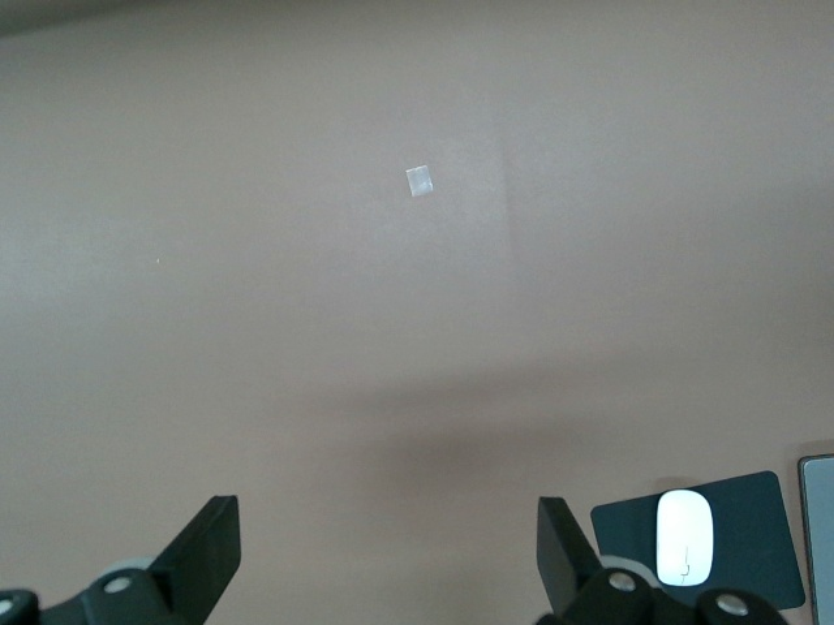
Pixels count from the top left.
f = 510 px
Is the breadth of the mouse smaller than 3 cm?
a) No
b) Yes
a
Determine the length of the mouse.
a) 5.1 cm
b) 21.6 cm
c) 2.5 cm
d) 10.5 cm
d
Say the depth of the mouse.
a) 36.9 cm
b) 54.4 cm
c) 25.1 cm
b
